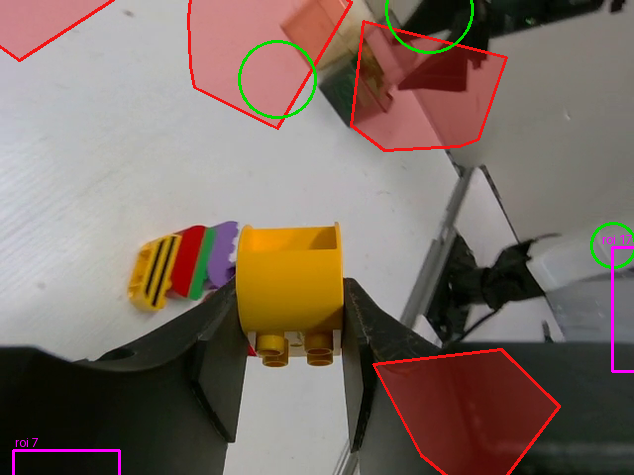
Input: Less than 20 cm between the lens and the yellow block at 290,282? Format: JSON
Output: {"answer": true}
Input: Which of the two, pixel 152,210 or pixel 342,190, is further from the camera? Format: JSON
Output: {"answer": "pixel 342,190"}
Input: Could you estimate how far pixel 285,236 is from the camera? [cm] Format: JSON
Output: {"answer_cm": 13.2}
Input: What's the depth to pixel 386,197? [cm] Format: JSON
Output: {"answer_cm": 58.1}
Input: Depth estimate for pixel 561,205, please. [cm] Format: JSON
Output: {"answer_cm": 79.7}
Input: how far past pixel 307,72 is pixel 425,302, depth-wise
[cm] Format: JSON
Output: {"answer_cm": 8.6}
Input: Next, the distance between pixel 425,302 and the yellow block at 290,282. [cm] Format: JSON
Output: {"answer_cm": 51.2}
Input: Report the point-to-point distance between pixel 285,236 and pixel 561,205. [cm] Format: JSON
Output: {"answer_cm": 85.3}
